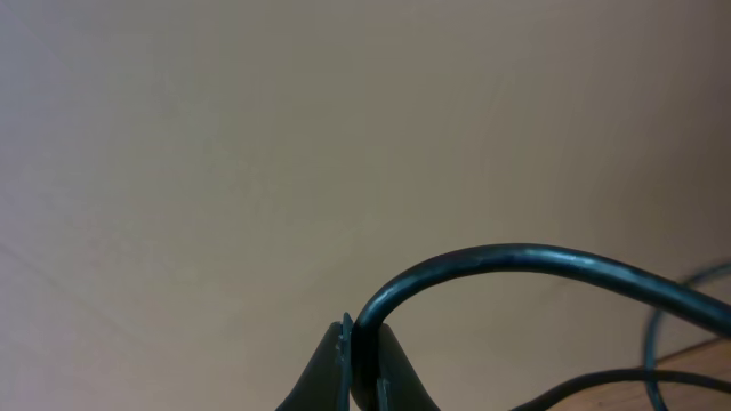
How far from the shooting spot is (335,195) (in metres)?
0.275

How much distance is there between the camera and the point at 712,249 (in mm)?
325

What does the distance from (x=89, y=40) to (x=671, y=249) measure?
463mm

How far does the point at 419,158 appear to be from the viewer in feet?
0.859

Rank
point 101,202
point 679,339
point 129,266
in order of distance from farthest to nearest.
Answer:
point 679,339
point 129,266
point 101,202

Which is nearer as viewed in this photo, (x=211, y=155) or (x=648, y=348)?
(x=211, y=155)

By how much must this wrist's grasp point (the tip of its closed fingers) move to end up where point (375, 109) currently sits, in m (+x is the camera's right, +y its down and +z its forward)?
(0.009, -0.097, 0.147)

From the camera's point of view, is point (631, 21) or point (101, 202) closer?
point (631, 21)

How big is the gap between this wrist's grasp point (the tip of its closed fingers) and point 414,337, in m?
0.294

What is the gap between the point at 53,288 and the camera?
308 mm

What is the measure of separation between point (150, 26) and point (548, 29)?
0.234 m

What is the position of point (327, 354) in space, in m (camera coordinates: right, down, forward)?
(-0.007, 0.030, 0.073)

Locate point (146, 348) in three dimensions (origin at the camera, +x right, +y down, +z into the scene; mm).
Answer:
(-207, 139, 353)

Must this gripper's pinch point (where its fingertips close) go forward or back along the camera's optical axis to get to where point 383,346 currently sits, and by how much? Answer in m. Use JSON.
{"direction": "back", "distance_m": 0.018}

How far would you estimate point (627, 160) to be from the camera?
0.887 ft

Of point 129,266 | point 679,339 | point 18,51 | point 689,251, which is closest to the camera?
point 18,51

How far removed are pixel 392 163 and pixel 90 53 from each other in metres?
0.197

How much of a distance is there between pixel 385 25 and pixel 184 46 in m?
0.119

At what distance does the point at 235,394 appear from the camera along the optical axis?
1.318ft

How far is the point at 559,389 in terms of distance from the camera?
432mm

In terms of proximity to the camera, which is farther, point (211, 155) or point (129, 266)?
point (129, 266)

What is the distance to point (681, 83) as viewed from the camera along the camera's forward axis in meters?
0.241

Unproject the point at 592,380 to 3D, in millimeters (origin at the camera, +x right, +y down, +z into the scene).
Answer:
(268, 205, 426)

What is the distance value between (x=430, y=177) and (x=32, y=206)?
0.953ft

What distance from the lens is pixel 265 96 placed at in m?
0.234

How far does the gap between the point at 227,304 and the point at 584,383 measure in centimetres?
40.9

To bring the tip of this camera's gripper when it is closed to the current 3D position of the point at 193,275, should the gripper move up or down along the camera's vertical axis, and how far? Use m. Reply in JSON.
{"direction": "down", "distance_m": 0.025}
